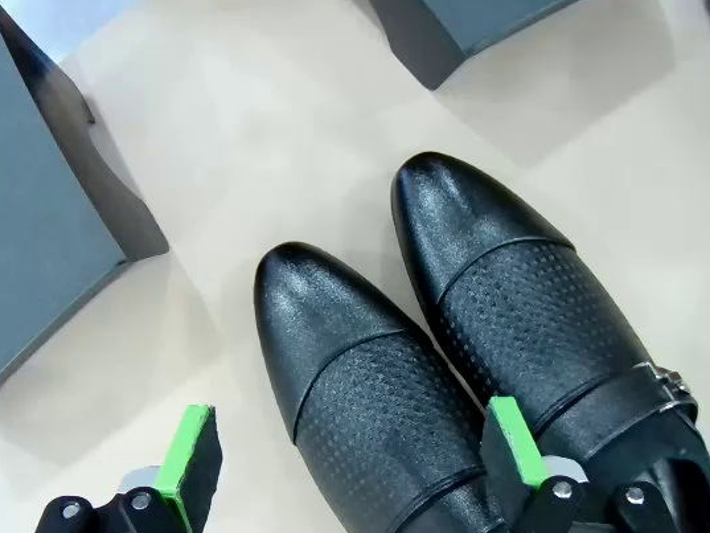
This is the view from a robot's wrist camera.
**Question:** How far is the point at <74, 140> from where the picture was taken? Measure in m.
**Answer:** About 0.232 m.

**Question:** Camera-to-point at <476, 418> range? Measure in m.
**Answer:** Looks like 0.187 m.

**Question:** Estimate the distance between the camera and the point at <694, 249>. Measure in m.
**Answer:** That's 0.239 m.

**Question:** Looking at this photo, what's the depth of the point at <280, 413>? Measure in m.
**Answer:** Close to 0.227 m.

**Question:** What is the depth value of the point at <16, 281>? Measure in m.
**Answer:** Approximately 0.202 m.

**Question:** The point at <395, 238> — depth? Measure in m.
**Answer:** 0.259 m from the camera.

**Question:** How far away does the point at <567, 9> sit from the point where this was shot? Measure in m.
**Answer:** The camera is 0.270 m from the point at <567, 9>.

